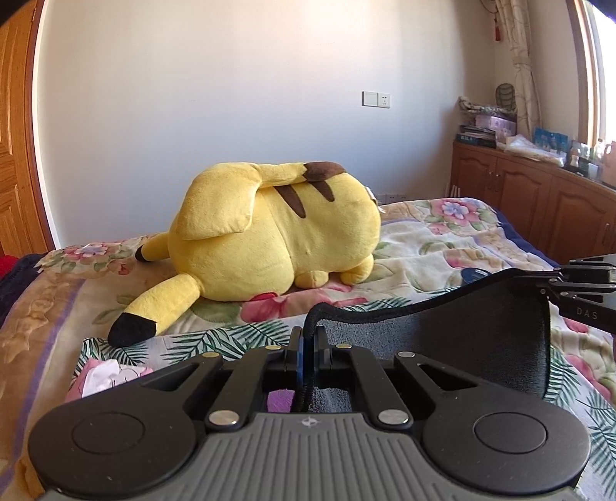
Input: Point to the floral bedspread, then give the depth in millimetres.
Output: [443, 239], 689 mm
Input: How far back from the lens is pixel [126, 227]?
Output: 1297 mm
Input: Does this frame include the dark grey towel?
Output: yes
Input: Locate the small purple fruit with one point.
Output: This image doesn't seem to have a small purple fruit in it.
